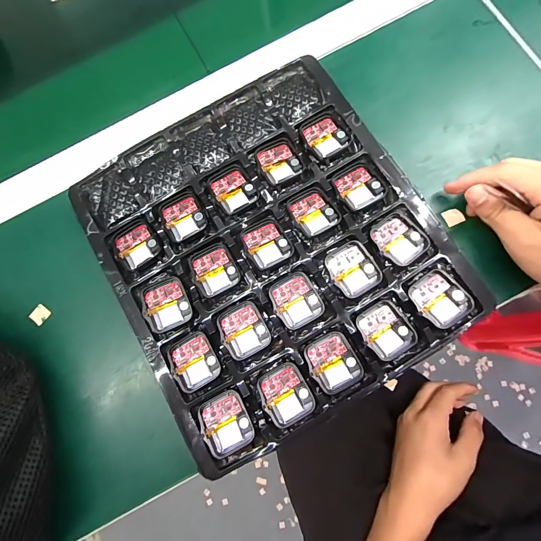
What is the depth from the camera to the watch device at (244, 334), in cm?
25.6
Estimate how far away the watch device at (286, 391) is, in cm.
24.4
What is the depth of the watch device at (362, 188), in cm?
26.8
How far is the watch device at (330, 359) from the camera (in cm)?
24.5
